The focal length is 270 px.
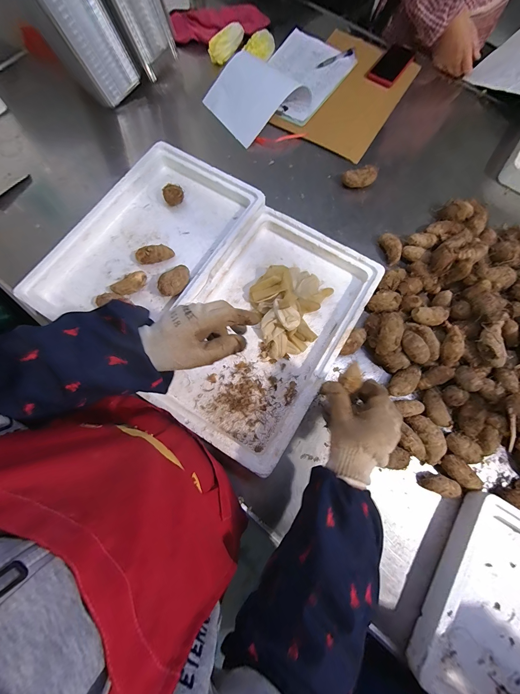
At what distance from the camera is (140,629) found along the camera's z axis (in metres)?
0.17

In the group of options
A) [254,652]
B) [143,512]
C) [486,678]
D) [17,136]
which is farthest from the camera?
[17,136]

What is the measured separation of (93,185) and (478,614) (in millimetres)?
1120

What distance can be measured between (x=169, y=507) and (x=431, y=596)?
0.48 metres

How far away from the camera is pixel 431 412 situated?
498mm

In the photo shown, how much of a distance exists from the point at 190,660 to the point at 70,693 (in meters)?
0.08

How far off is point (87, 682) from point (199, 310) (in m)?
0.28

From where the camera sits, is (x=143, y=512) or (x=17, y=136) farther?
(x=17, y=136)

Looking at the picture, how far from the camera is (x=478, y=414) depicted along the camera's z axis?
1.607 feet

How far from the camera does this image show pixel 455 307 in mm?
514

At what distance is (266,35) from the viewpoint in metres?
0.73

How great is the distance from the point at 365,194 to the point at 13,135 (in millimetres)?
862

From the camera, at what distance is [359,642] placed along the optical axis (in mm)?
266

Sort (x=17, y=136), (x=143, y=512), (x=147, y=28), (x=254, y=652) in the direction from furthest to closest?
1. (x=147, y=28)
2. (x=17, y=136)
3. (x=254, y=652)
4. (x=143, y=512)

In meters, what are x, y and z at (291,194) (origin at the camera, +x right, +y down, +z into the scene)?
(0.076, -0.367, 0.658)

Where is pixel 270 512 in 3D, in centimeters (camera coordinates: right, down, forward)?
(2.0, 31.1, 51.2)

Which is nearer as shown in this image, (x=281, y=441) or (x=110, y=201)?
(x=281, y=441)

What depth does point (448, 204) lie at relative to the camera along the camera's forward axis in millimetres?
610

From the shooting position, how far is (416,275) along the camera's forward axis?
56.8cm

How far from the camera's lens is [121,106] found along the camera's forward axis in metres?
0.71

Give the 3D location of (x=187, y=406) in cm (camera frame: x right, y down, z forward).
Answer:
(-13.5, 11.1, 50.7)

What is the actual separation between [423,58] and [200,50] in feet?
2.10

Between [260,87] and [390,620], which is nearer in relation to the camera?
[390,620]
